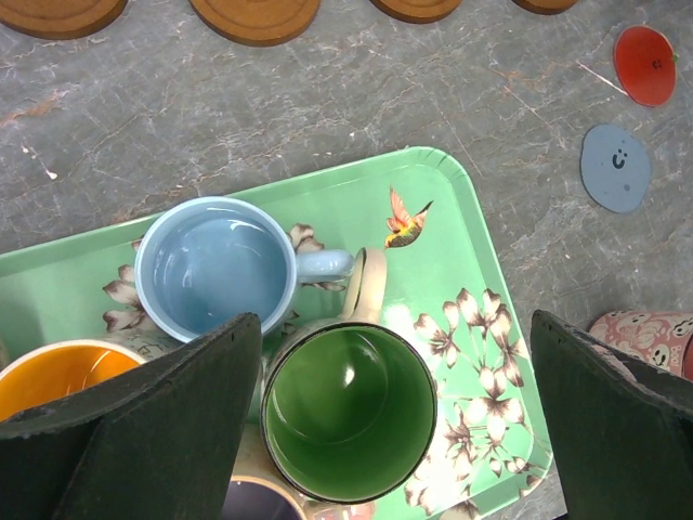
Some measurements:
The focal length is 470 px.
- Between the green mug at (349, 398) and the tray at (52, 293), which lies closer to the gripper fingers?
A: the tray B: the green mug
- B
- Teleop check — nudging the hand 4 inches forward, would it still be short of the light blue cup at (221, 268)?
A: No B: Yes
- B
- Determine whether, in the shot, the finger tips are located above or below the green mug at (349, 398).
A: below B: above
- B
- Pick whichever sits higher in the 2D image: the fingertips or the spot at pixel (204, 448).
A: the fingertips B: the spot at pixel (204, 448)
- A
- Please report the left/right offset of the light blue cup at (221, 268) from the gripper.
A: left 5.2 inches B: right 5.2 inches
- A
